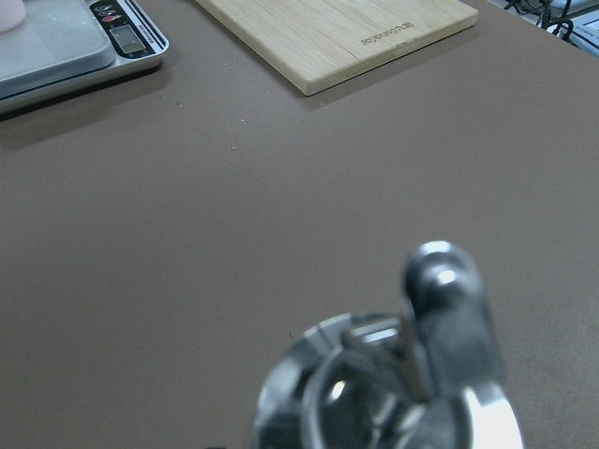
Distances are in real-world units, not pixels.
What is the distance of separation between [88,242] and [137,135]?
116 mm

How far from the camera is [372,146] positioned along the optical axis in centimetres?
37.3

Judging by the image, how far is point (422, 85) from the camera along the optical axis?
427 mm

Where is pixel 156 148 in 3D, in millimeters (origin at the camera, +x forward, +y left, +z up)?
(371, 123, 64)

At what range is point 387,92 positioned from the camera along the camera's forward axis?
0.420 m

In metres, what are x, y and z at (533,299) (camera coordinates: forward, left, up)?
(0.283, -0.153, -0.050)

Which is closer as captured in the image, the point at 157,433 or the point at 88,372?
the point at 157,433

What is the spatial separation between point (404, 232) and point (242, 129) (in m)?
0.172

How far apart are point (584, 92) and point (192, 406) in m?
0.446

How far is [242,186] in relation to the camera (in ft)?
1.131

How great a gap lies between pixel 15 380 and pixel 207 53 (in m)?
0.351

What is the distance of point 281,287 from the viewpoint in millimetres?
288

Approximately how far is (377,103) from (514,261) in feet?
0.633

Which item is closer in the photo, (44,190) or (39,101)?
(44,190)

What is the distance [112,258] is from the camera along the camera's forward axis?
0.992 ft

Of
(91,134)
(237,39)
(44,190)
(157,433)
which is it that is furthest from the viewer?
(237,39)

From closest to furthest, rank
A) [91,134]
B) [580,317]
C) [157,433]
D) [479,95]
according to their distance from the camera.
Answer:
[157,433] → [580,317] → [91,134] → [479,95]

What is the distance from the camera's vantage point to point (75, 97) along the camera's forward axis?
41.4 cm

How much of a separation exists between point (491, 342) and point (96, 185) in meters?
0.307

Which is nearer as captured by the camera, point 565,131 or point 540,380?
point 540,380

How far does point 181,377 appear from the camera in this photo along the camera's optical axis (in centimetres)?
25.2

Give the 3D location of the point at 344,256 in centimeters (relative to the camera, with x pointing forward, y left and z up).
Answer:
(30.3, -3.1, -2.4)

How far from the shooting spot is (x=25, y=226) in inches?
12.57
